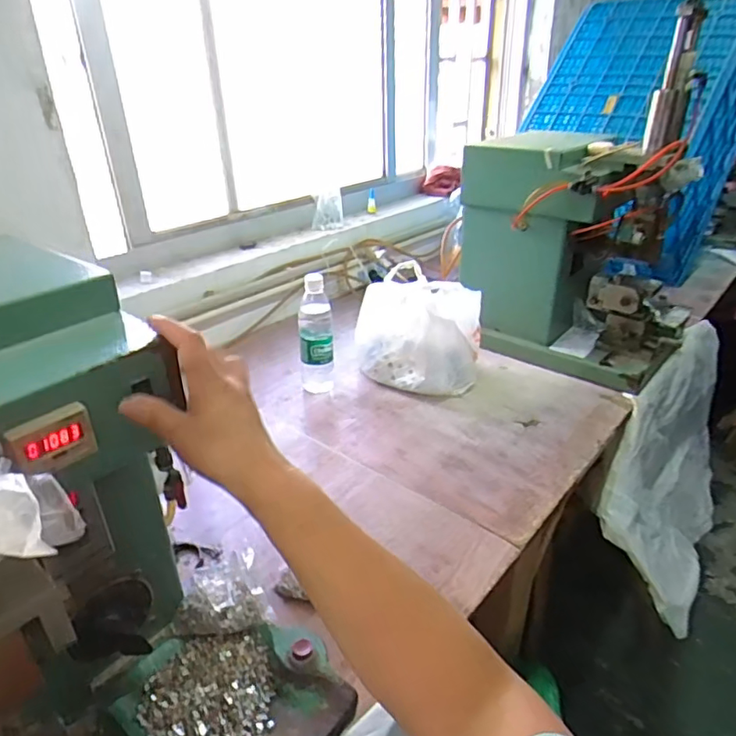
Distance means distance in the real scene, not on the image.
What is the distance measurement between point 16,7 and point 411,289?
0.738 m

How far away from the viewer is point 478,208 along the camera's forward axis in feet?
3.649

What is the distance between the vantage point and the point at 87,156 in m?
1.083

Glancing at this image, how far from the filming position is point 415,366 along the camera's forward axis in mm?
1084

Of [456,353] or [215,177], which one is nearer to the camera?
[456,353]

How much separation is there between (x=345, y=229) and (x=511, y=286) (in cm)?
55.1

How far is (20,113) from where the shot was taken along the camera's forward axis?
862 mm

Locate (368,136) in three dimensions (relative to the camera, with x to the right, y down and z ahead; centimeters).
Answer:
(0.3, -67.8, 163.2)

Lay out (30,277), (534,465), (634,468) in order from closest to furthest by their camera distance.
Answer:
(30,277)
(534,465)
(634,468)

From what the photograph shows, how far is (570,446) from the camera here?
37.88 inches

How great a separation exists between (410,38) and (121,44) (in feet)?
3.290

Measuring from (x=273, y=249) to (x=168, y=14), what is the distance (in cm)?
51.3

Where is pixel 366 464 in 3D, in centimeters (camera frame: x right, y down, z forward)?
(-0.2, 15.7, 90.6)

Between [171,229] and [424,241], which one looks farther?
[424,241]

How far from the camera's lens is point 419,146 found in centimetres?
192.0

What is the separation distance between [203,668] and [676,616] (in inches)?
33.36

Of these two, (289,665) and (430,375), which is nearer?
(289,665)

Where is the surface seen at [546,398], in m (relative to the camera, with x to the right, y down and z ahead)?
(0.343, 0.058, 1.072)

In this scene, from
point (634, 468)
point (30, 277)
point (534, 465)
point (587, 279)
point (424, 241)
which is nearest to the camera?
point (30, 277)

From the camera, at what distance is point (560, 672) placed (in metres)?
1.328

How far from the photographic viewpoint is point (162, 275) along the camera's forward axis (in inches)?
47.31

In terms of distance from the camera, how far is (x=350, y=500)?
84.4 cm

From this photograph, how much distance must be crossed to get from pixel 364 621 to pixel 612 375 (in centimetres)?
90.3
